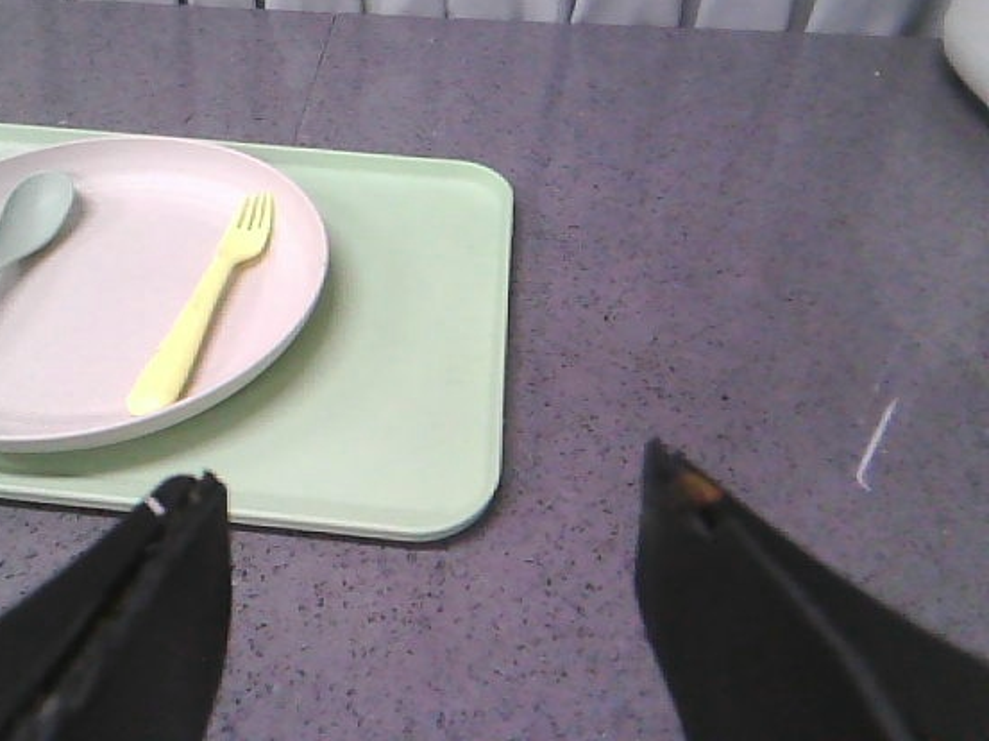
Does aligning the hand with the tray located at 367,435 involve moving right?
no

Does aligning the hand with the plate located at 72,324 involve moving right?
no

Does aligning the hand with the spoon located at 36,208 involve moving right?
no

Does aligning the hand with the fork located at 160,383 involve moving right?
no

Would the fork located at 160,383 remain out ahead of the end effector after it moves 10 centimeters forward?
yes

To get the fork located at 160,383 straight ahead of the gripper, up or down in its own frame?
down

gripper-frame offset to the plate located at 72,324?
left: 17.1 centimeters, down: 9.7 centimeters, forward: 30.0 centimeters

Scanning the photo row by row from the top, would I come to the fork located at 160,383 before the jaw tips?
yes

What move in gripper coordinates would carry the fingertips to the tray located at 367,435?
left: 2.4 centimeters, down: 12.2 centimeters, forward: 23.7 centimeters

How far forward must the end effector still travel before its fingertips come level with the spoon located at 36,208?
about 37.7 centimeters

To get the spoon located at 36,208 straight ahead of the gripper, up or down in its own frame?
down

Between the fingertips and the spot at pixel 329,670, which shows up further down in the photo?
the spot at pixel 329,670

